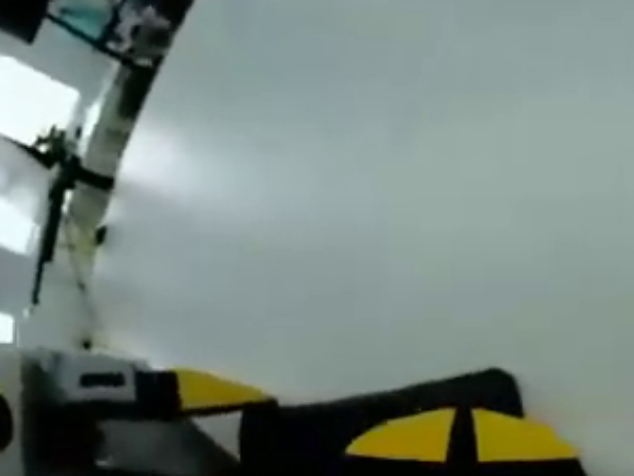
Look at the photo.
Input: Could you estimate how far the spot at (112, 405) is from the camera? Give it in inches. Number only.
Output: 6.9
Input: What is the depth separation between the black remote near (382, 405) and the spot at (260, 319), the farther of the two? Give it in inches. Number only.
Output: 4.4
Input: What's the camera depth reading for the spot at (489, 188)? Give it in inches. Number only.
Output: 6.2
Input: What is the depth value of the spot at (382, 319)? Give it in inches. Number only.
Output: 7.3
